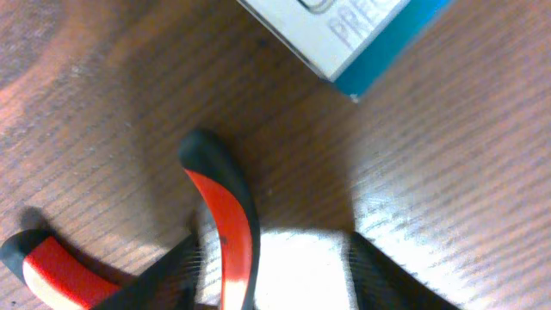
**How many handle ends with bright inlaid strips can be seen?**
Two handle ends

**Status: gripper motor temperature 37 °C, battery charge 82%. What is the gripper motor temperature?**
37 °C

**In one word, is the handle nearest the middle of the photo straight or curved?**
Curved

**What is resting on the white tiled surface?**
The surface isn't white tile; it is brown and looks like wood.

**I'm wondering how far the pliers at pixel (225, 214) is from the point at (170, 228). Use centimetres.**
Approximately 2.7 centimetres.

